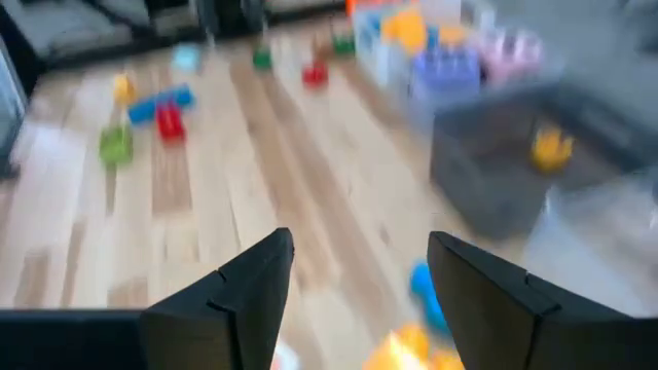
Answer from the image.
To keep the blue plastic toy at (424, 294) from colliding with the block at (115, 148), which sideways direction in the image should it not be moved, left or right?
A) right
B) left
B) left
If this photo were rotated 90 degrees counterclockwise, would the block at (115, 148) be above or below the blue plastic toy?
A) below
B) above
A) below
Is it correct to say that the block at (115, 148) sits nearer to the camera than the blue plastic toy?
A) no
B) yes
A) no
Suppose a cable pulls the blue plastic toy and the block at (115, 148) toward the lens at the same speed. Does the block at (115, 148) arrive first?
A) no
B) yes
A) no
